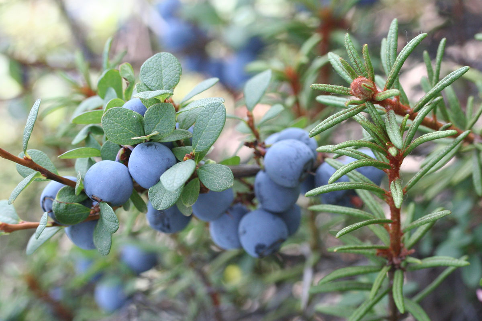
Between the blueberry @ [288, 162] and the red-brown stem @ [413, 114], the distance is 0.9 in.
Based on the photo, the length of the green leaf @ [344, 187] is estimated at 0.5 in.
